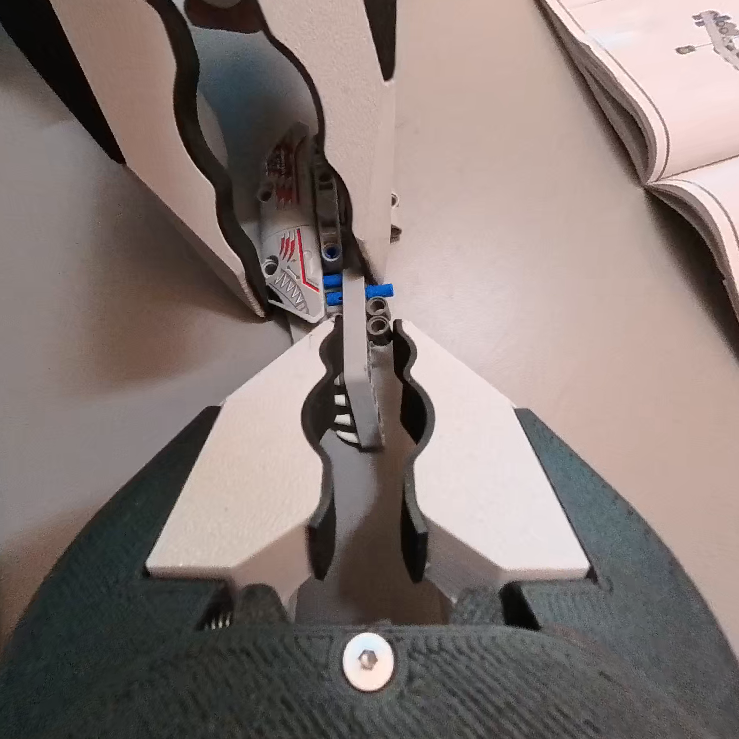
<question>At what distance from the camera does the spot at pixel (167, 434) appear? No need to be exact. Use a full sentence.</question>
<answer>Seen from the camera, the spot at pixel (167, 434) lies at a depth of 16 cm.</answer>
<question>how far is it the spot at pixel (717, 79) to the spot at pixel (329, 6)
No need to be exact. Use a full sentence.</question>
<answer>The estimated distance from the spot at pixel (329, 6) to the spot at pixel (717, 79) is 17 cm.</answer>
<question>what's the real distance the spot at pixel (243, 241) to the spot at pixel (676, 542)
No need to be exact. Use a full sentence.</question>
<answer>The Euclidean distance from the spot at pixel (243, 241) to the spot at pixel (676, 542) measures 18 cm.</answer>
